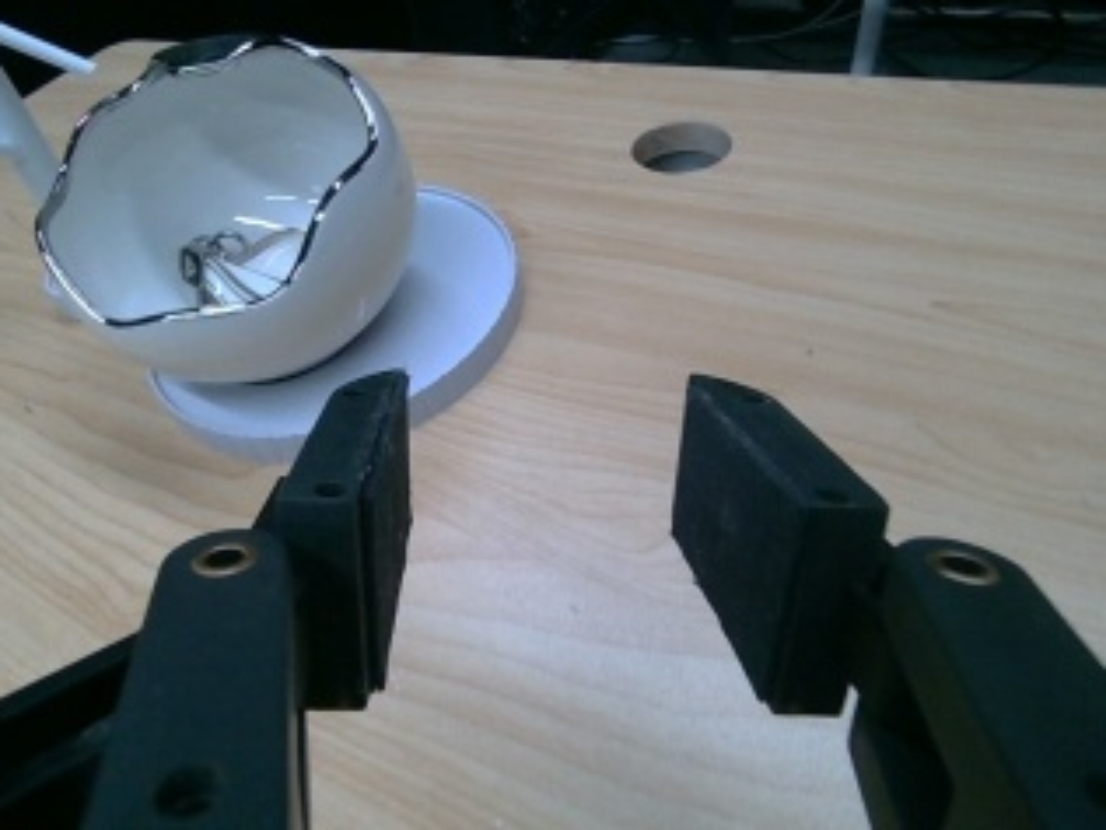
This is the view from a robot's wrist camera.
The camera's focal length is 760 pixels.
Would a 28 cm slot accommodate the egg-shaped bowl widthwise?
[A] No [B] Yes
[B]
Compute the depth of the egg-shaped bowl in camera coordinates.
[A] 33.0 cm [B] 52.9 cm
[A]
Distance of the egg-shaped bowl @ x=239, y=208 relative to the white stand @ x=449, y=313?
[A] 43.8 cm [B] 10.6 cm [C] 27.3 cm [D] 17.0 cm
[B]
